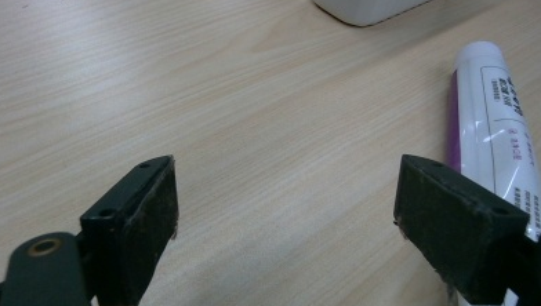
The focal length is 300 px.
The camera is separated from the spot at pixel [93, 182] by 0.14 m.
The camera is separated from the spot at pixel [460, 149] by 0.16 m.
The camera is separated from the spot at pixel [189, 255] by 0.12 m.
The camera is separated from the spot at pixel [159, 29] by 0.22 m.
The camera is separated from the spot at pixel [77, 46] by 0.20 m.
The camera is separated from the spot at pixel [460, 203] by 0.07 m.
